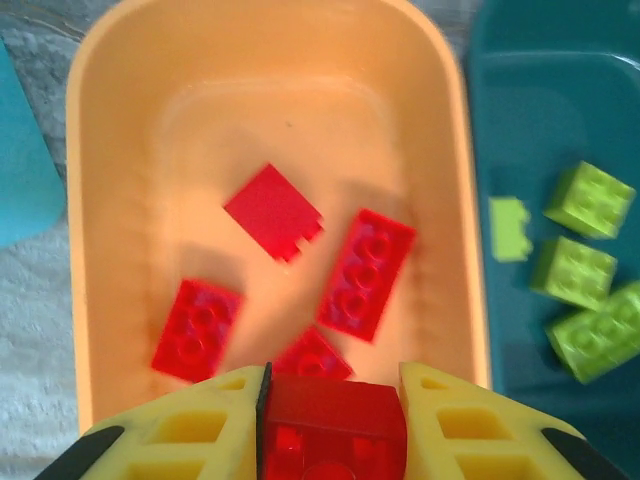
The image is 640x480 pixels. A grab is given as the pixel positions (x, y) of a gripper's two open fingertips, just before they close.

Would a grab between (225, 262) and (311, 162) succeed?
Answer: Yes

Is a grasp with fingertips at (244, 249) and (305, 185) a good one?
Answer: Yes

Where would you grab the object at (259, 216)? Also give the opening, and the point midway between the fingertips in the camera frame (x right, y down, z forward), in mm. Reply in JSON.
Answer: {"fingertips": [[240, 254], [312, 184]], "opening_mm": 54, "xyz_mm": [-26, -12, 211]}

